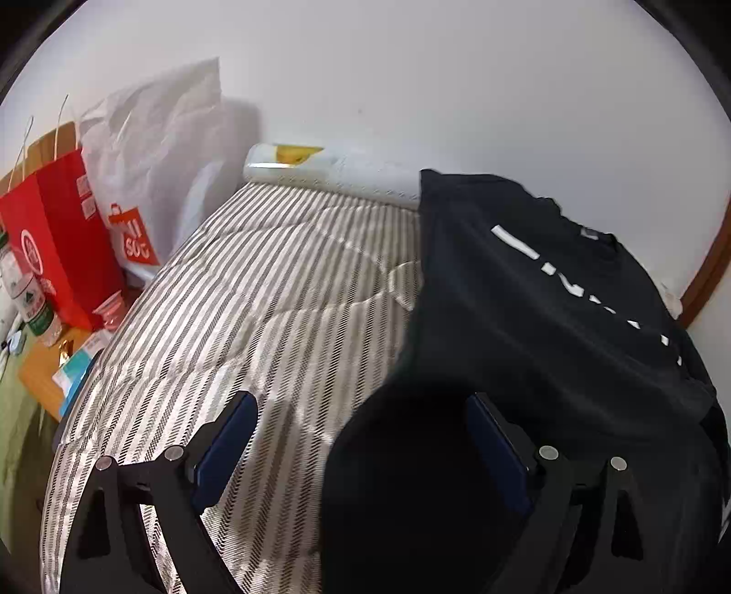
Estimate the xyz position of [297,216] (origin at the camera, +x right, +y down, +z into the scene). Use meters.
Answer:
(-0.056, -0.090, 0.244)

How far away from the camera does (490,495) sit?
3.66 inches

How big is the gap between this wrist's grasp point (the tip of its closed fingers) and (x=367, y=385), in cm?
1.3

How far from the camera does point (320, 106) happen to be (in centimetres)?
27.2

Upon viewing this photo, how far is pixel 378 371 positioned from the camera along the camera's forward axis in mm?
149

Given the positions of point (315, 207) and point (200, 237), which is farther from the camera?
point (315, 207)

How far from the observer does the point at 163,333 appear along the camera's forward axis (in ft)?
0.449

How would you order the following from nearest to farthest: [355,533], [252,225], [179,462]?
1. [179,462]
2. [355,533]
3. [252,225]

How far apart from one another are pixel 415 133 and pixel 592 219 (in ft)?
1.005

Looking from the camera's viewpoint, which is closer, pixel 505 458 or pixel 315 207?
pixel 505 458

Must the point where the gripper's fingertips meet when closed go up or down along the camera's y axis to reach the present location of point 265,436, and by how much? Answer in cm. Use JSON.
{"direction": "down", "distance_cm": 2.0}

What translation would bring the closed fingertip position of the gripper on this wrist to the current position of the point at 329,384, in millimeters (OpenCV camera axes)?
(-15, 0, 8)

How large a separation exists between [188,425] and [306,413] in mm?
59

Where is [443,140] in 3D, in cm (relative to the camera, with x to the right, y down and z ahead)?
(10.4, -21.4, 28.6)

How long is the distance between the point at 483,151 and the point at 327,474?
37.0 centimetres

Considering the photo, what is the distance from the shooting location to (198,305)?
156 mm

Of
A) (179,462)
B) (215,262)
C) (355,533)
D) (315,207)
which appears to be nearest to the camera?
(179,462)

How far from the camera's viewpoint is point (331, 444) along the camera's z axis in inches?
4.65

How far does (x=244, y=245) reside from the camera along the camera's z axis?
203 millimetres

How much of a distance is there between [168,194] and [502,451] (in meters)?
0.367

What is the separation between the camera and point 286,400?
128 mm

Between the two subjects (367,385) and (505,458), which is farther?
(367,385)

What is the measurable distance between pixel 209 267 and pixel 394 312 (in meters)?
0.136

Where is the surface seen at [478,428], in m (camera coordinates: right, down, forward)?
(0.046, 0.044, 0.096)

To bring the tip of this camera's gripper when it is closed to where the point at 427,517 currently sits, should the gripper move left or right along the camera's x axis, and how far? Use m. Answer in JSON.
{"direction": "right", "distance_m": 0.028}

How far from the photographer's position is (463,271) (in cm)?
18.4

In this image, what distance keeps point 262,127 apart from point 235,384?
331 millimetres
